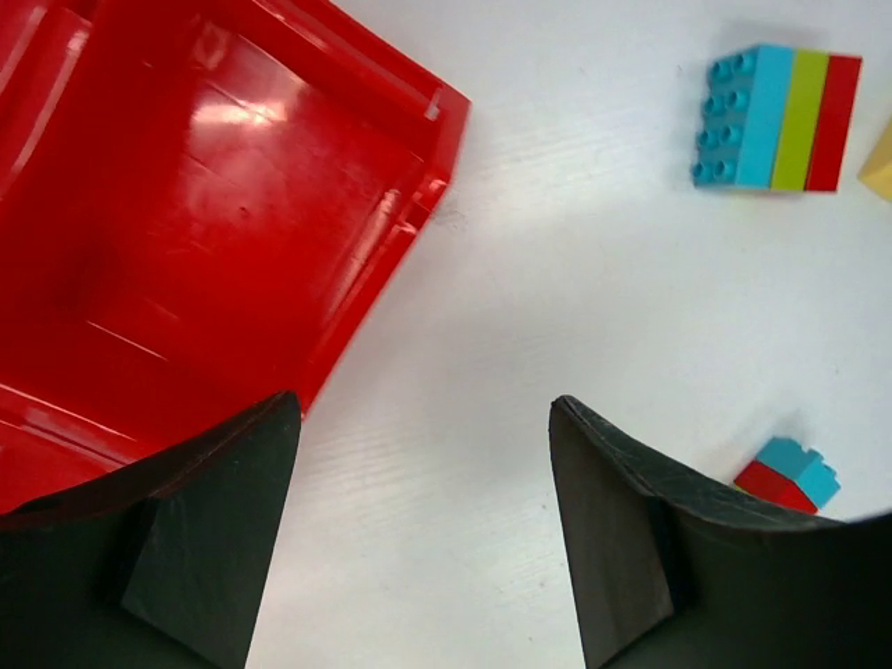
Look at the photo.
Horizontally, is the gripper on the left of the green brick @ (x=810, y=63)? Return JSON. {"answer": true}
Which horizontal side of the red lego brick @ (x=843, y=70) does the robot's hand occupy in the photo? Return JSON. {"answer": "left"}
